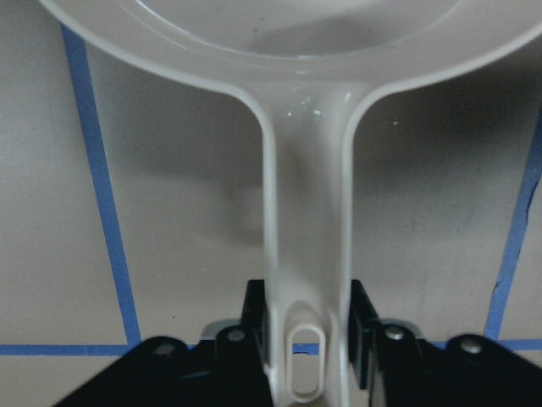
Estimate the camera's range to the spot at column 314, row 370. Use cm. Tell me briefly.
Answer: Along the camera's viewing axis, the spot at column 314, row 370 is 25.6 cm out.
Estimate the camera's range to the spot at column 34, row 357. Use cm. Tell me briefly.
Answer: Along the camera's viewing axis, the spot at column 34, row 357 is 26.8 cm out.
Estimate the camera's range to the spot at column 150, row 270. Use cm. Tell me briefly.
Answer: Along the camera's viewing axis, the spot at column 150, row 270 is 24.0 cm out.
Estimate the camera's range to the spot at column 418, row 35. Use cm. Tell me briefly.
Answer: Along the camera's viewing axis, the spot at column 418, row 35 is 18.2 cm out.
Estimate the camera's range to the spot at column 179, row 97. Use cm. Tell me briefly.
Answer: Along the camera's viewing axis, the spot at column 179, row 97 is 20.0 cm out.
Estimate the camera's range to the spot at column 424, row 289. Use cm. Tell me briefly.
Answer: Along the camera's viewing axis, the spot at column 424, row 289 is 24.6 cm out.
